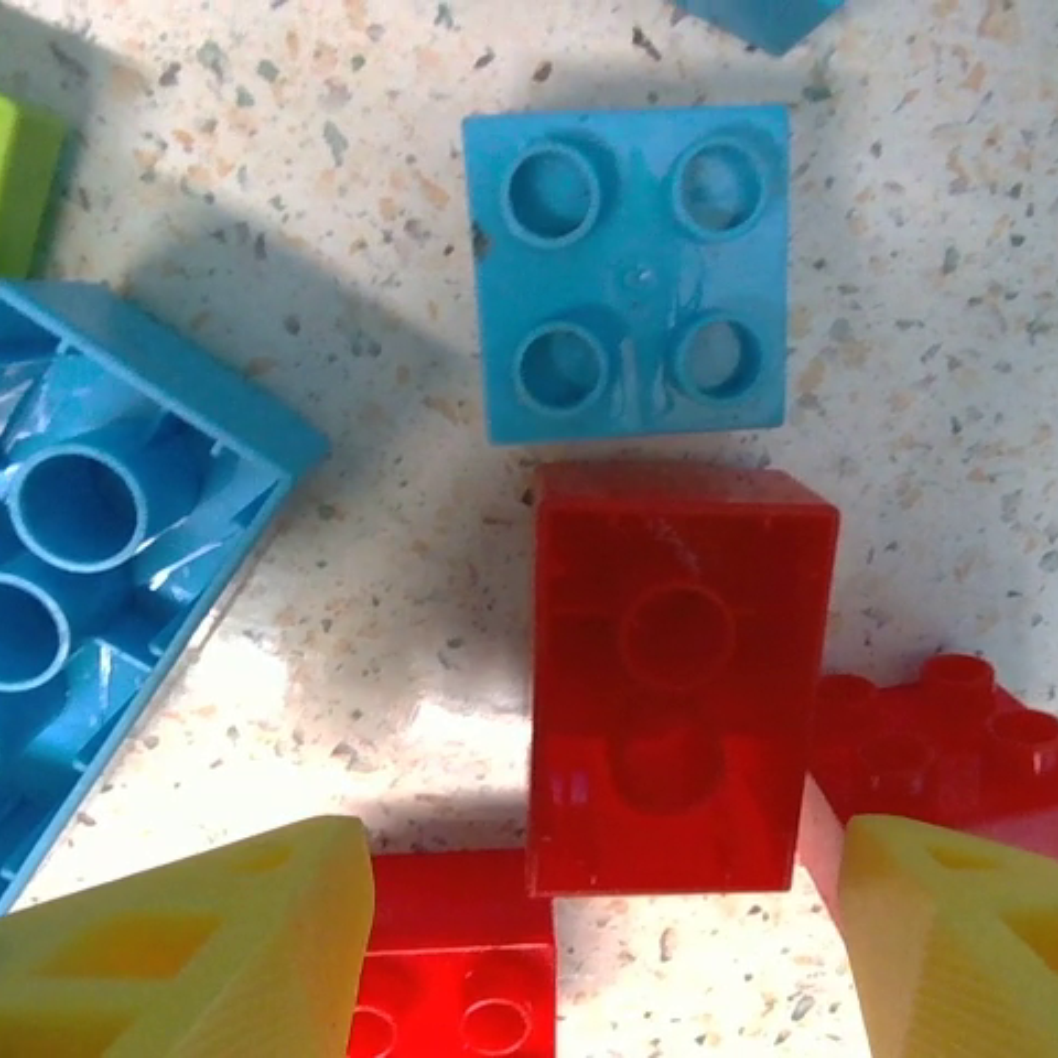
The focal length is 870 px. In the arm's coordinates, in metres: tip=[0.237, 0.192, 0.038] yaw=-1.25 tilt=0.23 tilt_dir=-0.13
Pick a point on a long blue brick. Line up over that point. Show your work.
Long blue brick: pixel (71, 596)
Going straight down, the gripper lands at: (597, 818)
Offset right in the picture ≈ -0.055 m
Offset up in the picture ≈ 0.030 m
Picture right, in the arm's axes = (cos(yaw), sin(yaw)) = (cos(-1.25), sin(-1.25)) = (0.315, -0.949)
Picture up, in the arm's axes = (-sin(yaw), cos(yaw)) = (0.949, 0.315)
Move = offset right × picture right + offset up × picture up = -0.055 × (0.315, -0.949) + 0.030 × (0.949, 0.315) = (0.011, 0.062) m
New position = tip + move = (0.237, 0.192) + (0.011, 0.062) = (0.248, 0.254) m
Distance to move = √(0.011² + 0.062²) = 0.063 m
Lined up to begin with (within 0.02 m)? 0.063 ≥ 0.02, so no
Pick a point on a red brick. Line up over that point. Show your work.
Red brick: pixel (682, 673)
Going straight down, the gripper lands at: (597, 818)
Offset right in the picture ≈ 0.009 m
Offset up in the picture ≈ 0.019 m
Picture right, in the arm's axes = (cos(yaw), sin(yaw)) = (cos(-1.25), sin(-1.25)) = (0.315, -0.949)
Picture up, in the arm's axes = (-sin(yaw), cos(yaw)) = (0.949, 0.315)
Move = offset right × picture right + offset up × picture up = 0.009 × (0.315, -0.949) + 0.019 × (0.949, 0.315) = (0.021, -0.003) m
New position = tip + move = (0.237, 0.192) + (0.021, -0.003) = (0.258, 0.189) m
Distance to move = √(0.021² + (-0.003)²) = 0.021 m
Lined up to begin with (within 0.02 m)? 0.021 ≥ 0.02, so no
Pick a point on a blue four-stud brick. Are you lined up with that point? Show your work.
Blue four-stud brick: pixel (635, 270)
Going straight down, the gripper lands at: (597, 818)
Offset right in the picture ≈ 0.005 m
Offset up in the picture ≈ 0.062 m
Picture right, in the arm's axes = (cos(yaw), sin(yaw)) = (cos(-1.25), sin(-1.25)) = (0.315, -0.949)
Picture up, in the arm's axes = (-sin(yaw), cos(yaw)) = (0.949, 0.315)
Move = offset right × picture right + offset up × picture up = 0.005 × (0.315, -0.949) + 0.062 × (0.949, 0.315) = (0.060, 0.015) m
New position = tip + move = (0.237, 0.192) + (0.060, 0.015) = (0.297, 0.207) m
Distance to move = √(0.060² + 0.015²) = 0.062 m
Lined up (within 0.02 m)? 0.062 ≥ 0.02, so no
